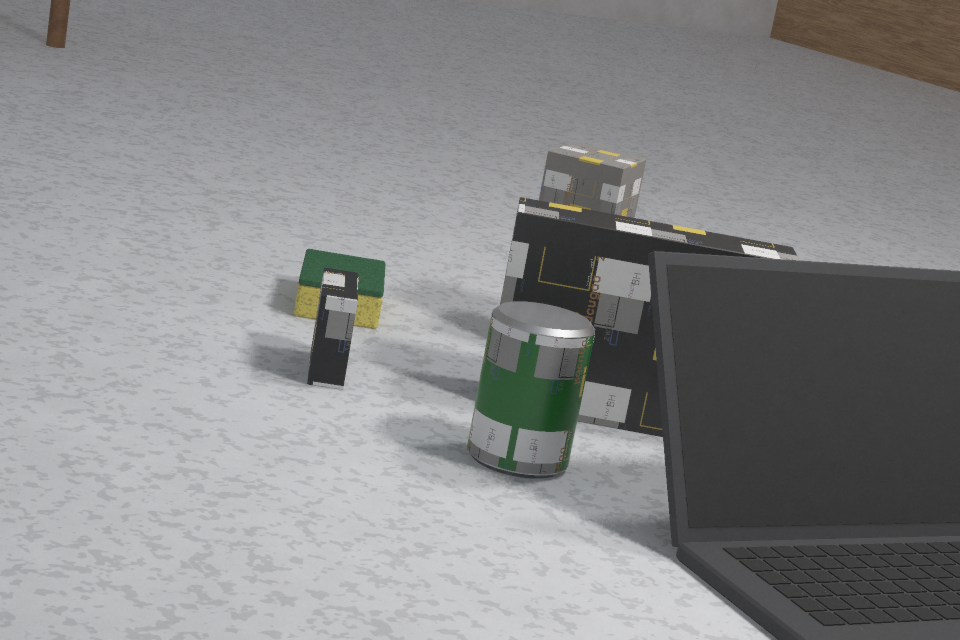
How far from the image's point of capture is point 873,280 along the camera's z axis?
51.40 inches

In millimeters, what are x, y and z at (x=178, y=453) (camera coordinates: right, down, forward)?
(-199, 88, 1213)

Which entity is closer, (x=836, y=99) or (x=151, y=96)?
(x=151, y=96)

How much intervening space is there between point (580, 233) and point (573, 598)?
0.379 meters

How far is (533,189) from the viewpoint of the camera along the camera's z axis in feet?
7.676

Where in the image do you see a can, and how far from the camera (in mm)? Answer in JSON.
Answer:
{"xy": [530, 389], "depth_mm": 1266}

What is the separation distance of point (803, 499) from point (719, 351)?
0.379 feet

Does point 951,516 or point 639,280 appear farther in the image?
point 639,280

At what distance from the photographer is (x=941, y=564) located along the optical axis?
4.033ft

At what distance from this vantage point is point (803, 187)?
2739 millimetres

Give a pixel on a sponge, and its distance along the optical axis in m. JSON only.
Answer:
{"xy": [366, 285], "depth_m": 1.584}

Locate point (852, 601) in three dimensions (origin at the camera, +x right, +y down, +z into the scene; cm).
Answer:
(23.1, 17.4, 113.6)

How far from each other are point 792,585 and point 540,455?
21.6cm

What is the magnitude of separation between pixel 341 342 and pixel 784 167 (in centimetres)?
163.2

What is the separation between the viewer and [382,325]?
160.0 cm

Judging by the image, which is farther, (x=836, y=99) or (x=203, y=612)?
(x=836, y=99)

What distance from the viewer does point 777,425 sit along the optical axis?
1.240m

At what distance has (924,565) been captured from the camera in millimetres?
1223

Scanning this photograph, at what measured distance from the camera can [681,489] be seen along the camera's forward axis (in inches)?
47.00
